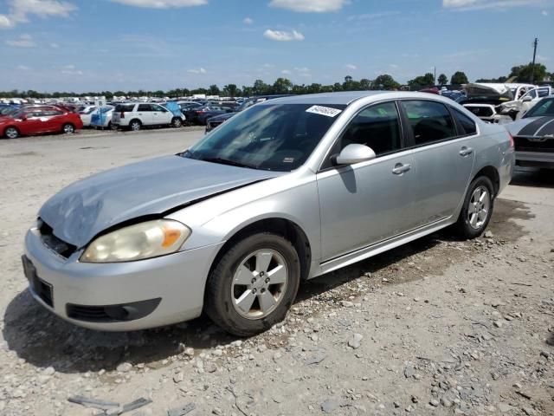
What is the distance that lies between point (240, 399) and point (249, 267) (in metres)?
0.84

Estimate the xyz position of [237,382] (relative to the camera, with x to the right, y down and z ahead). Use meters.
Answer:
(-0.23, 1.02, 2.67)

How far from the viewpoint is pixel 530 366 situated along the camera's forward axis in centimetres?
277

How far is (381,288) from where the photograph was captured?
3855 millimetres

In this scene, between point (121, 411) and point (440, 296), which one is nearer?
point (121, 411)

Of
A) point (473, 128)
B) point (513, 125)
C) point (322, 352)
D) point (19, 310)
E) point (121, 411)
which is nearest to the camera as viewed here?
point (121, 411)

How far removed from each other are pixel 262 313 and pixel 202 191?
922mm

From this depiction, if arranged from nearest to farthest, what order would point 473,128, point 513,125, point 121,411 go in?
point 121,411 → point 473,128 → point 513,125

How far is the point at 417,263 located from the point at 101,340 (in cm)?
288

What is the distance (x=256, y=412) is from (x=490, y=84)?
20652mm

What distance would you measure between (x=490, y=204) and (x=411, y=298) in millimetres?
2042

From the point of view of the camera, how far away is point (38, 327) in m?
3.31

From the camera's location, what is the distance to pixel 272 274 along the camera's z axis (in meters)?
3.09

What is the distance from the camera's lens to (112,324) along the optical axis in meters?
2.65

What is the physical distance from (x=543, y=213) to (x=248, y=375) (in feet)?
16.4

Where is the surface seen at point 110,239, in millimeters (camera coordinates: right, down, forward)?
(-965, 183, 2639)

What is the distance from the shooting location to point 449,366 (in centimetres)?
278

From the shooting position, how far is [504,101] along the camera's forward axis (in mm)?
16172

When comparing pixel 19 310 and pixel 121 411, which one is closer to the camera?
pixel 121 411

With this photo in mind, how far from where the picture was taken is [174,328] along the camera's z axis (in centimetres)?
324

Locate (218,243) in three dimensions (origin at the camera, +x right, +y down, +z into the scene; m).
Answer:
(-0.35, 0.21, 2.74)

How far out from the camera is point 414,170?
396 cm

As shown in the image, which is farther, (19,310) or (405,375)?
(19,310)
